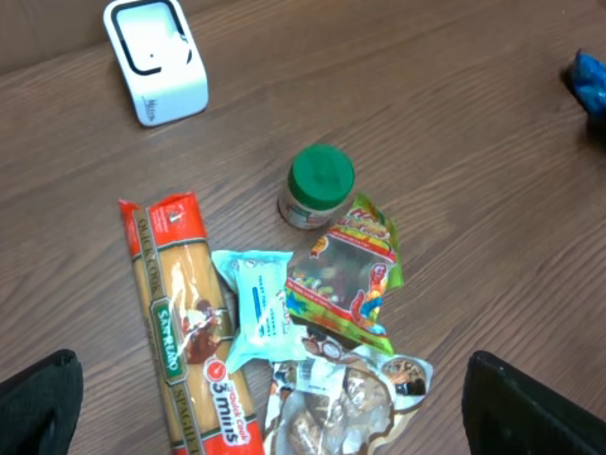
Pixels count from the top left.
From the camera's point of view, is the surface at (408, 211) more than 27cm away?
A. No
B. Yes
B

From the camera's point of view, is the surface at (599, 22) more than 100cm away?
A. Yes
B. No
B

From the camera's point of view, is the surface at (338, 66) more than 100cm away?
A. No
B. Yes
A

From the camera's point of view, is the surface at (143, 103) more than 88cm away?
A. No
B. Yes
A

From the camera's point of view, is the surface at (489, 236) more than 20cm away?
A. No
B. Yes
B

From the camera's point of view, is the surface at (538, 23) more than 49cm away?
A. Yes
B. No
A

